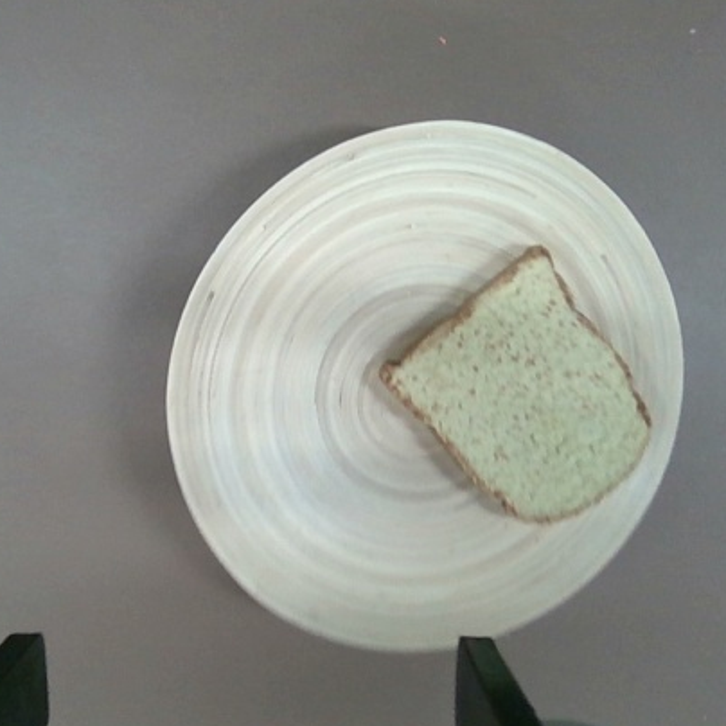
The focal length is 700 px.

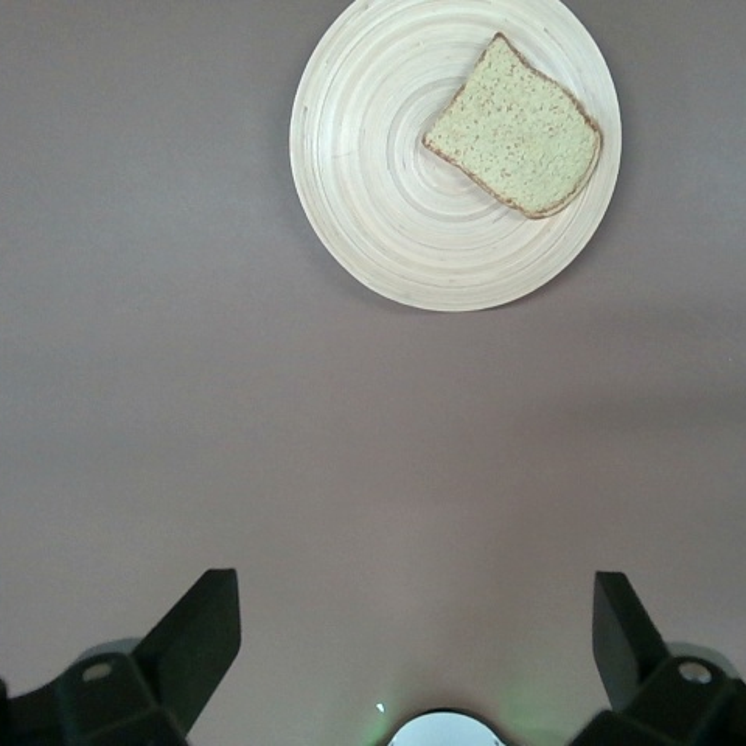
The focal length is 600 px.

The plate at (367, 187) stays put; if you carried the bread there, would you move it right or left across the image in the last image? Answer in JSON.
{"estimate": "left"}
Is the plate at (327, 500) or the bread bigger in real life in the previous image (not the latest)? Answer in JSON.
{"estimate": "plate"}
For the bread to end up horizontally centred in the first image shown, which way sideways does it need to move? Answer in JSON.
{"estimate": "left"}
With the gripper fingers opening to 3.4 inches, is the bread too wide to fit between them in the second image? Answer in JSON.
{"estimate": true}
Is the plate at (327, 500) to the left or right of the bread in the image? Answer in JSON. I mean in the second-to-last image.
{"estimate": "left"}
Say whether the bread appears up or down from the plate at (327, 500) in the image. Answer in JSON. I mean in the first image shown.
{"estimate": "up"}
